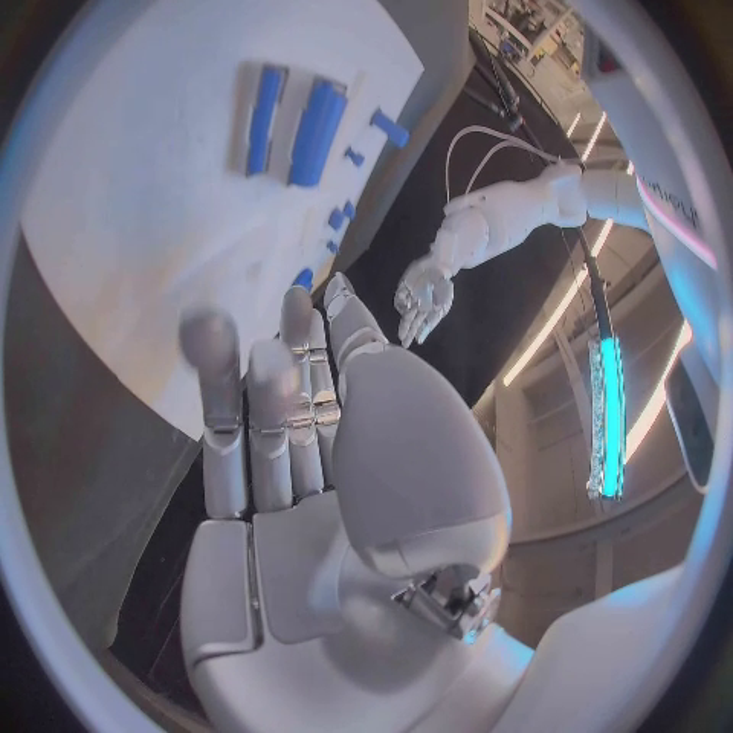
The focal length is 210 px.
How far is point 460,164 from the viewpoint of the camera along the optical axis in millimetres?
515

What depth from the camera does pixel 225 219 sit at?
0.364 feet

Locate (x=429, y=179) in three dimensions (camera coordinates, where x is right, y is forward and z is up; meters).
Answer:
(0.250, 0.589, 0.527)

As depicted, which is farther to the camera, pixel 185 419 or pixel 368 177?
pixel 368 177

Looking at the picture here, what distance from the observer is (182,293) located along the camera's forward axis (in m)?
0.110

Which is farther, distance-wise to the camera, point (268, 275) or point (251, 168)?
point (268, 275)

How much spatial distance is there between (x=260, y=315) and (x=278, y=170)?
0.170m

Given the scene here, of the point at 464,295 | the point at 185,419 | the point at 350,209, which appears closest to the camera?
the point at 185,419

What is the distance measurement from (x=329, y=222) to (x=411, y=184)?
56.1cm

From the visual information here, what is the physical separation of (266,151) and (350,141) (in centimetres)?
12.8

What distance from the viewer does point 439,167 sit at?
549mm

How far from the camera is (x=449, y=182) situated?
568 millimetres

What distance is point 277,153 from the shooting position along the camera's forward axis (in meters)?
0.100

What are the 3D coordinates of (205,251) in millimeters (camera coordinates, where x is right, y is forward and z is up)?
(-107, 111, 64)

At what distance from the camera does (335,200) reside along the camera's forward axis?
0.242m

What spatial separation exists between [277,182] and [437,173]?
2.250ft

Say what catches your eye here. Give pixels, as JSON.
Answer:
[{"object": "block", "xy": [318, 129]}, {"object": "board", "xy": [138, 229]}]

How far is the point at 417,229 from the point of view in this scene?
73.1 centimetres
